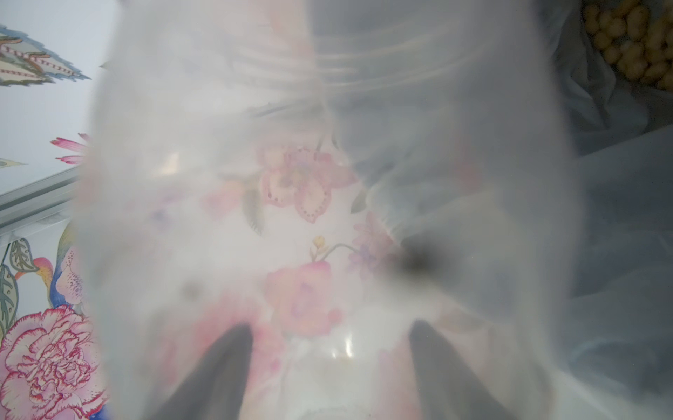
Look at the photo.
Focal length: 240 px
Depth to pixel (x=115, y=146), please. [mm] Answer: It's 348 mm away.
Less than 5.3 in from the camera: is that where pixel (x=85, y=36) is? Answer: No
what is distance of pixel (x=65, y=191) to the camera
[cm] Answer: About 35.3 cm from the camera.
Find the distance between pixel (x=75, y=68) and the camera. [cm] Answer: I'd say 25.4 cm.
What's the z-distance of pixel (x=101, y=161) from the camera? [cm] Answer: Depth: 35.2 cm.
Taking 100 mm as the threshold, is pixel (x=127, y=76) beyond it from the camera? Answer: Yes
